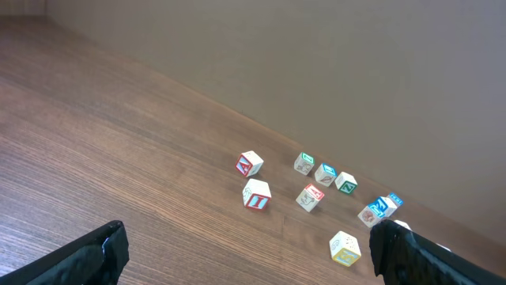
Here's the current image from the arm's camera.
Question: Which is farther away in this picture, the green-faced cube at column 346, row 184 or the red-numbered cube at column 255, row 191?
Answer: The green-faced cube.

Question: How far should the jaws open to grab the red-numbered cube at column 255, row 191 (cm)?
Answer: 4.0 cm.

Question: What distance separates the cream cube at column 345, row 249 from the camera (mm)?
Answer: 346 mm.

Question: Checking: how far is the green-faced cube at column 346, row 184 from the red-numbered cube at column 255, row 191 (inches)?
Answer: 10.1 in.

